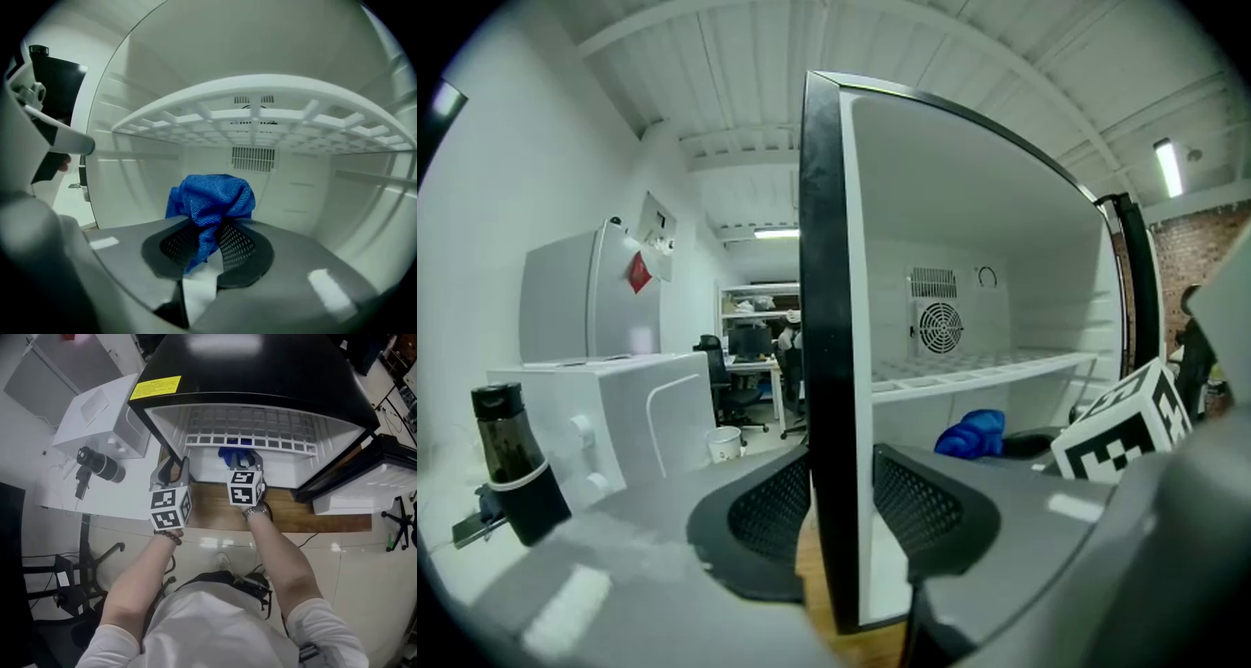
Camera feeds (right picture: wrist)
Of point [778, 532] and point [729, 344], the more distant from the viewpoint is point [729, 344].
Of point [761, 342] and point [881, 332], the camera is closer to point [881, 332].
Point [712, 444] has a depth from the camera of 14.4 in.
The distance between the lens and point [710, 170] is 65.1 in.
